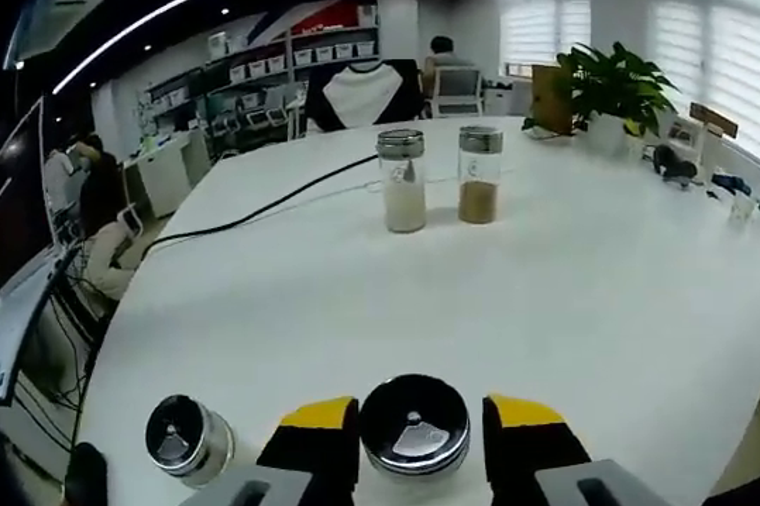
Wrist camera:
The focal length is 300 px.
* **grip width for the seasoning bottle at (401, 145):** 1.9 inches.
* **the seasoning bottle at (401, 145) depth estimate:** 12.2 inches.
